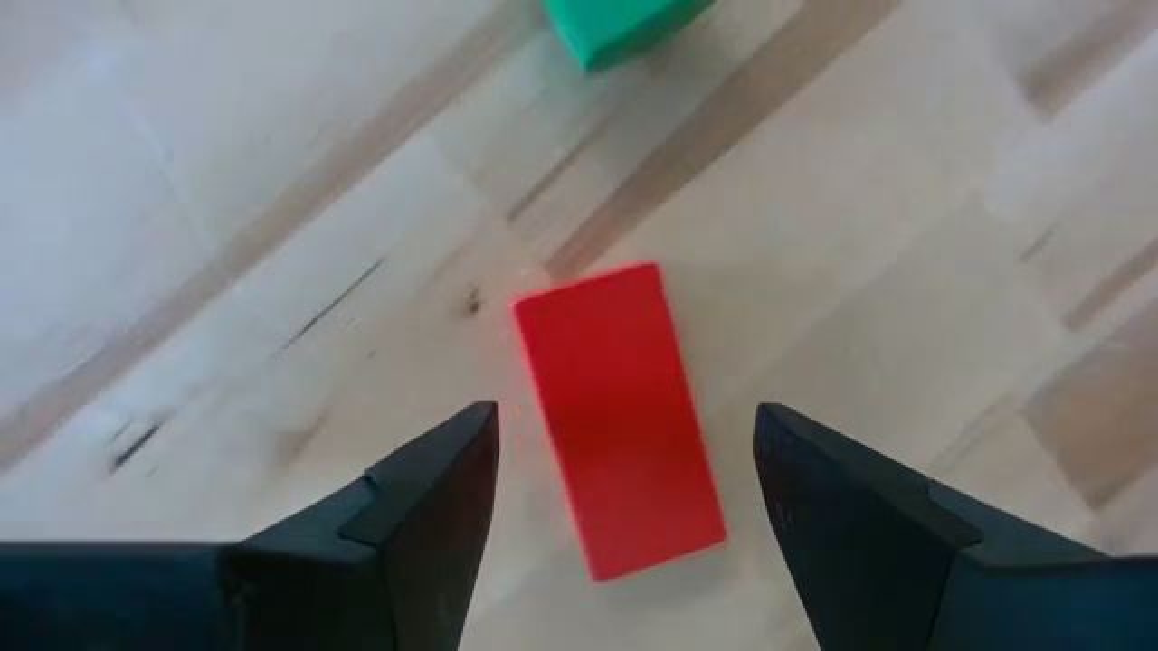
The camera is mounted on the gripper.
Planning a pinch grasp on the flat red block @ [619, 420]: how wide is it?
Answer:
0.030 m
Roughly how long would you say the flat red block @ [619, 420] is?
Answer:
0.062 m
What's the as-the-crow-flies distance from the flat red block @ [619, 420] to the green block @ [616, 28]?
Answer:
0.074 m
